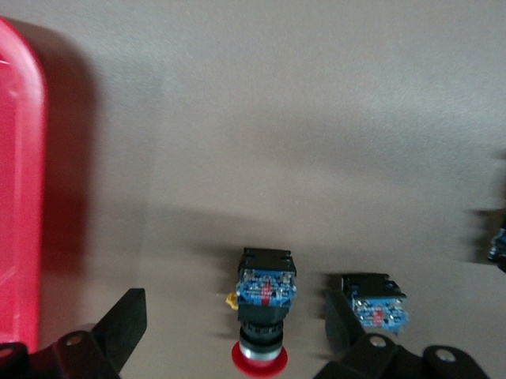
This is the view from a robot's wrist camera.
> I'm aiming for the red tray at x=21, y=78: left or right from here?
left
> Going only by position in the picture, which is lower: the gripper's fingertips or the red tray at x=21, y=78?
the gripper's fingertips
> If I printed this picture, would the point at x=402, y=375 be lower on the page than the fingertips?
yes
